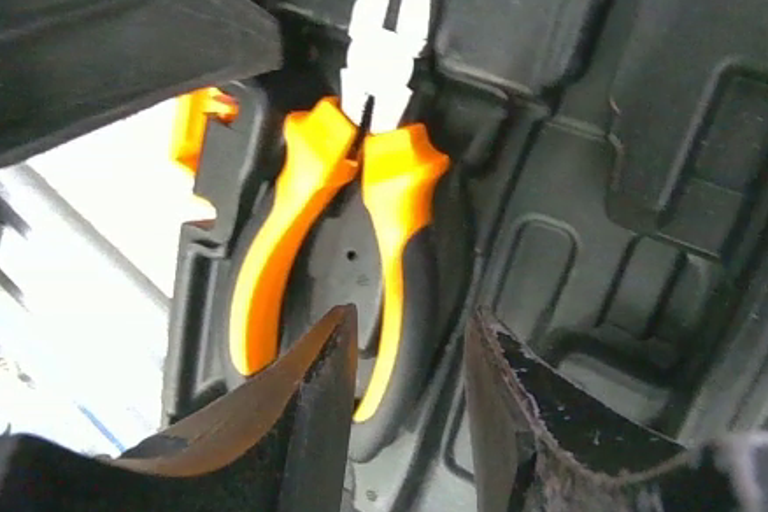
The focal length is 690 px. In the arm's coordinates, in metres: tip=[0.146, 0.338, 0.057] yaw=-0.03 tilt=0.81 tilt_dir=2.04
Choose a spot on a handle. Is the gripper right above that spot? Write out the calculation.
Handle: at (404, 167)
Going straight down, the gripper lands at: (459, 291)
Offset right in the picture ≈ -0.009 m
Offset up in the picture ≈ 0.032 m
Picture right, in the arm's axes = (cos(yaw), sin(yaw)) = (cos(-0.03), sin(-0.03)) = (1.000, -0.030)
Picture up, in the arm's axes = (-sin(yaw), cos(yaw)) = (0.030, 1.000)
Move = offset right * picture right + offset up * picture up = -0.009 * (1.000, -0.030) + 0.032 * (0.030, 1.000) = (-0.008, 0.032) m
Target = tip + move = (0.146, 0.338) + (-0.008, 0.032) = (0.138, 0.370) m
Distance to move = sqrt((-0.008)^2 + 0.032^2) = 0.033 m
Lined up (within 0.02 m)? 0.033 >= 0.02, so no
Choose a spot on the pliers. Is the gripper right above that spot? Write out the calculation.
Pliers: at (355, 132)
Going straight down, the gripper lands at: (459, 291)
Offset right in the picture ≈ -0.022 m
Offset up in the picture ≈ 0.040 m
Picture right, in the arm's axes = (cos(yaw), sin(yaw)) = (cos(-0.03), sin(-0.03)) = (1.000, -0.030)
Picture up, in the arm's axes = (-sin(yaw), cos(yaw)) = (0.030, 1.000)
Move = offset right * picture right + offset up * picture up = -0.022 * (1.000, -0.030) + 0.040 * (0.030, 1.000) = (-0.021, 0.041) m
Target = tip + move = (0.146, 0.338) + (-0.021, 0.041) = (0.125, 0.379) m
Distance to move = sqrt((-0.021)^2 + 0.041^2) = 0.046 m
Lined up (within 0.02 m)? 0.046 >= 0.02, so no
